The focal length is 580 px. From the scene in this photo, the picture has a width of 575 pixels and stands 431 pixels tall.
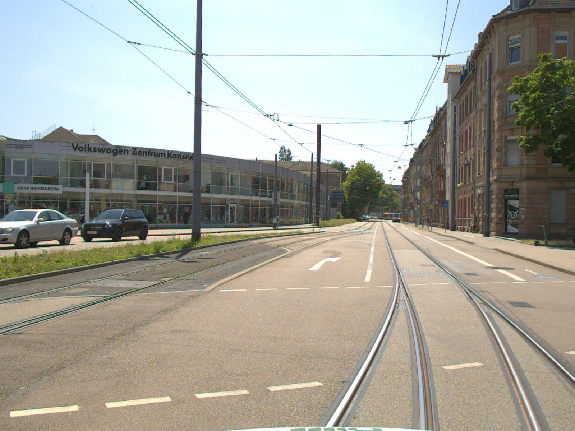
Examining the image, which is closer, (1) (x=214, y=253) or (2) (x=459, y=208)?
(1) (x=214, y=253)

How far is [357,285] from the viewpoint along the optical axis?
42.9 feet

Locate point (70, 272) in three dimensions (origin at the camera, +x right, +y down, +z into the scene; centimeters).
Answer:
(-503, 125, 1363)

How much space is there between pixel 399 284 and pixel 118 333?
8073 millimetres

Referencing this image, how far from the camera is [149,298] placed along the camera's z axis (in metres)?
10.2

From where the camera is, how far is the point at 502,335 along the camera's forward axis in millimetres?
7675

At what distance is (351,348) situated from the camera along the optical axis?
6.86 meters

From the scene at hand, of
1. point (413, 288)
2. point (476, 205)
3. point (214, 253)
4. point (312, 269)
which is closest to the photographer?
point (413, 288)

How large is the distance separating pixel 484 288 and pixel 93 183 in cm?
5091

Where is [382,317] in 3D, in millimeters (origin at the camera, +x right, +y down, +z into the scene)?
(1493, 1523, 9066)

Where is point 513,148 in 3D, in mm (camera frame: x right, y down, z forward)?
(16251, -4591, 41231)

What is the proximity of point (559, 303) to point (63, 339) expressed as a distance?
28.8 ft

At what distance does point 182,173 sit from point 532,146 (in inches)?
1462

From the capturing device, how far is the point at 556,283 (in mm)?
15103

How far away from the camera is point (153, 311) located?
8800 mm

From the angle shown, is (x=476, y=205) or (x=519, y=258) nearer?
(x=519, y=258)

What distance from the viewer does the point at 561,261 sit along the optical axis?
834 inches

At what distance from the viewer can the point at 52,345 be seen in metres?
6.64

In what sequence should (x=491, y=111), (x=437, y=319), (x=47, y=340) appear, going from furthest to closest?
(x=491, y=111) → (x=437, y=319) → (x=47, y=340)

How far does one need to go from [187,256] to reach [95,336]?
42.9ft

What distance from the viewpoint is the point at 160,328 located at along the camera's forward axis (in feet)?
25.4

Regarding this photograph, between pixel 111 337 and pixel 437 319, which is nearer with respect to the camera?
pixel 111 337

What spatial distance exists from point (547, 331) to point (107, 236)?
2474cm
